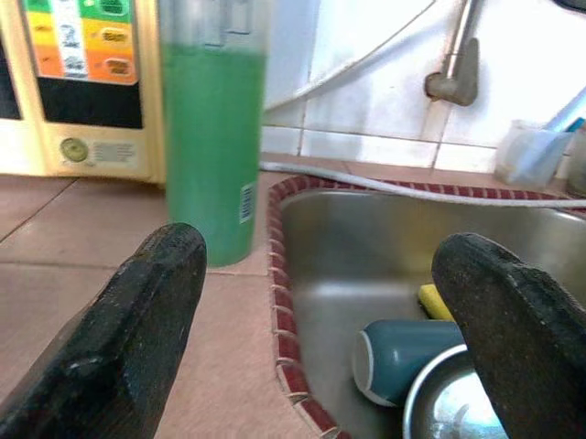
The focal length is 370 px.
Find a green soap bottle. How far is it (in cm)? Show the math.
Position in the image: (209, 137)
Endpoints: (165, 133), (260, 133)
Size in the image = 260 − 165 = 95 px
Actual size ≈ 5.6 cm
Depth = focal length × actual size ÷ size in the image = 370 × 5.6 ÷ 95 = 21.8 cm
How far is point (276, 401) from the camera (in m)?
0.163
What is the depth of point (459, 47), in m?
0.417
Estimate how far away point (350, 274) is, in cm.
46.8
